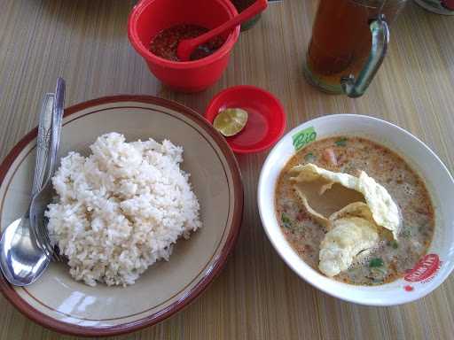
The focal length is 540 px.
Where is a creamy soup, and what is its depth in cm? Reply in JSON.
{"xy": [340, 197], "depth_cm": 47.5}
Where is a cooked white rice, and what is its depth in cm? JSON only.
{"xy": [121, 209], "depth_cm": 46.5}
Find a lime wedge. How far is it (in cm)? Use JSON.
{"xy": [230, 121], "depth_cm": 54.0}
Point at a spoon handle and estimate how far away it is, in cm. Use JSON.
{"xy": [43, 142], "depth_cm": 47.2}
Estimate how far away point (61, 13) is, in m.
0.62
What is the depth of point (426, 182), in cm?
47.5
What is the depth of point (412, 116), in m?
0.57
